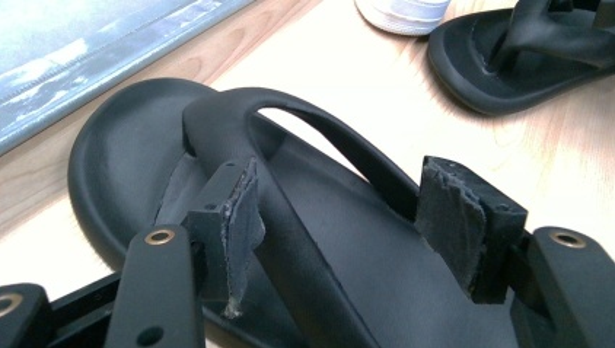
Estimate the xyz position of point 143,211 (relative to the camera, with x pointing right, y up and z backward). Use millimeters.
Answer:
(-80, -19, -154)

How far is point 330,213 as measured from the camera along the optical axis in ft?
0.557

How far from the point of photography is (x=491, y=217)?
71mm

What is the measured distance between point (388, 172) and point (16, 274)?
181 millimetres

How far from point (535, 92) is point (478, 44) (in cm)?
6.6

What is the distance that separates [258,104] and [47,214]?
4.76 inches

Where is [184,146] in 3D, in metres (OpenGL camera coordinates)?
(-0.067, 0.015, -0.173)

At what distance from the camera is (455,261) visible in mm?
86

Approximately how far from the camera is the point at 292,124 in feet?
0.722

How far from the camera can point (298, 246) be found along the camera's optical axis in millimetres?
122

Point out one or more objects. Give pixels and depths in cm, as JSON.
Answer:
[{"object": "arched strap", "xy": [321, 127], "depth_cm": 16.2}]

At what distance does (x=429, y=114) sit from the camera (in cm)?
25.7

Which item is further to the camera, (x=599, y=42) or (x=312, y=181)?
(x=599, y=42)

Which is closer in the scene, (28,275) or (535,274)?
(535,274)

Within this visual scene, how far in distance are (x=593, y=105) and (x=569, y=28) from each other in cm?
11.6

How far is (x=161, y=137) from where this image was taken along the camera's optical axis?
17.5 centimetres

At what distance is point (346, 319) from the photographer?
12.0 centimetres
